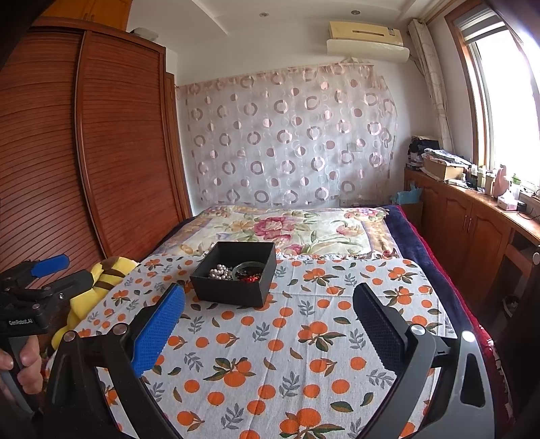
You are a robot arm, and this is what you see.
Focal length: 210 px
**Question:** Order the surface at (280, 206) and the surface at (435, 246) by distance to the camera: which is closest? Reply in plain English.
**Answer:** Between the surface at (280, 206) and the surface at (435, 246), the one more in the foreground is the surface at (435, 246).

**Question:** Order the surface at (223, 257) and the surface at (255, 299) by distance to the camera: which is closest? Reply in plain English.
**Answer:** Between the surface at (223, 257) and the surface at (255, 299), the one more in the foreground is the surface at (255, 299).

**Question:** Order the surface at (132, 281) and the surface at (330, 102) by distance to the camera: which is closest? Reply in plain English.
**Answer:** Between the surface at (132, 281) and the surface at (330, 102), the one more in the foreground is the surface at (132, 281).

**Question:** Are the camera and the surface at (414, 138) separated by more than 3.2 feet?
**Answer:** yep

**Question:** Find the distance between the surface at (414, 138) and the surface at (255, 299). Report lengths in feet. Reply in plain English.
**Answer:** The real-world distance between the surface at (414, 138) and the surface at (255, 299) is approximately 7.4 feet.

